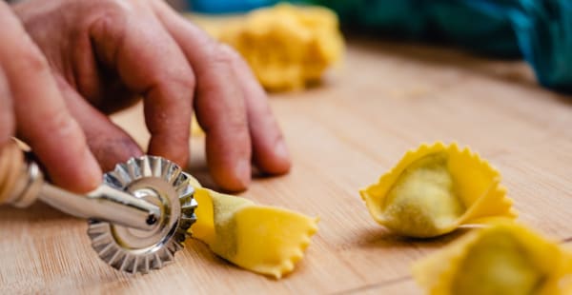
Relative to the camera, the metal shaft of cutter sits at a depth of 31.8 centimeters.
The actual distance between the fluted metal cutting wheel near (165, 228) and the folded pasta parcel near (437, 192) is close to 8.7 centimeters.
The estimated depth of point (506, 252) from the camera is 29.6 centimeters.
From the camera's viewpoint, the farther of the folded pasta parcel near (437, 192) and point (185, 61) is point (185, 61).
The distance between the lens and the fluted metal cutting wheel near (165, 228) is 34.1 centimeters.
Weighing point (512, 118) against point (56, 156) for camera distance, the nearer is point (56, 156).
